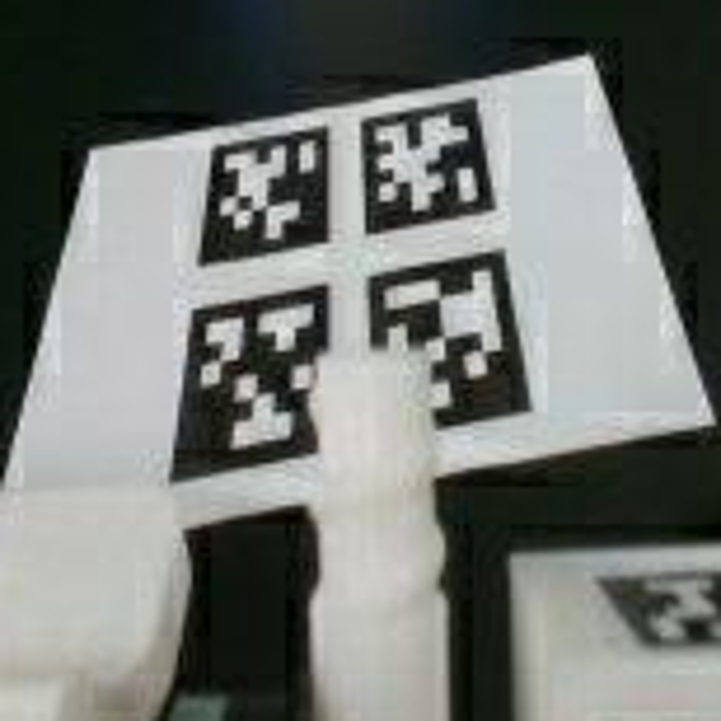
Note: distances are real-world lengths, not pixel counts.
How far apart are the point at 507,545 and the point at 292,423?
0.230 ft

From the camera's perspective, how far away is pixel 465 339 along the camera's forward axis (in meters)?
0.236

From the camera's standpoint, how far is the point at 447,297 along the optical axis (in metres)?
0.247

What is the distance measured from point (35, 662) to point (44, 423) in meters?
0.082

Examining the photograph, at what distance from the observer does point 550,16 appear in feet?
1.085

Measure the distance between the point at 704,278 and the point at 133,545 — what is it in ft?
0.592

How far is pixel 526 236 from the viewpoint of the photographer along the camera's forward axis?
10.11 inches

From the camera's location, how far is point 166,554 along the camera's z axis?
0.181 m

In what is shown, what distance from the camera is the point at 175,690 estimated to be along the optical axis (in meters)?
0.189

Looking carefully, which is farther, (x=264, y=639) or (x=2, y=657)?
(x=264, y=639)

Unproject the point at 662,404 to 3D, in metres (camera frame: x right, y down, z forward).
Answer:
(0.089, 0.007, 0.212)

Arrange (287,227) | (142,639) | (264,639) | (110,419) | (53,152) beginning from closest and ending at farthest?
(142,639) < (264,639) < (110,419) < (287,227) < (53,152)

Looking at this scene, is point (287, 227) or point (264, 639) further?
point (287, 227)

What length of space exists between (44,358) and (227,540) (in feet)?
0.293

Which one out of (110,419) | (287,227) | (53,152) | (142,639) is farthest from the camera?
(53,152)

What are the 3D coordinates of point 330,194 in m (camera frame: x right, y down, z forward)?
(-0.012, -0.036, 0.284)

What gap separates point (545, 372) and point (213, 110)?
16.9 cm

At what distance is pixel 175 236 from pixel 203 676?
121mm

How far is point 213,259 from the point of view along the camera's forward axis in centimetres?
27.3

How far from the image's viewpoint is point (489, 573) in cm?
19.3

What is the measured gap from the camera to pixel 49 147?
32.5 cm

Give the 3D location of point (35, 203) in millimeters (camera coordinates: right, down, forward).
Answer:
(-130, -35, 306)

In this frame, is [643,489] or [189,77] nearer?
[643,489]
